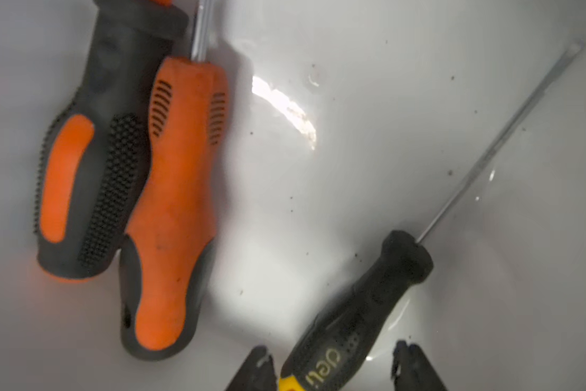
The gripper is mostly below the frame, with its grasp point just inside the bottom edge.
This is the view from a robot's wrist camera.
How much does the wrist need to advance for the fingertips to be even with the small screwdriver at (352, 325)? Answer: 1.2 inches
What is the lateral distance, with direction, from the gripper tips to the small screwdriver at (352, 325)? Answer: right 0.3 inches
